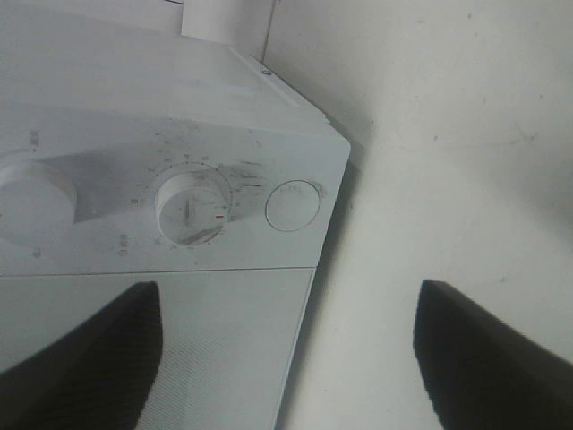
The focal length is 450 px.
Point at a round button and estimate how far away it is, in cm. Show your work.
Location: (293, 206)
Opposite edges: (266, 206), (319, 206)
Size in pixels = 319 - 266 = 53 px
Physical size ≈ 3.4 cm
Distance = focal length × physical size / size in pixels = 450 × 3.4 / 53 = 28.9 cm
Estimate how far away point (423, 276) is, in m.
0.227
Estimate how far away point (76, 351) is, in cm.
8.2
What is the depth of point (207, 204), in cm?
23.3
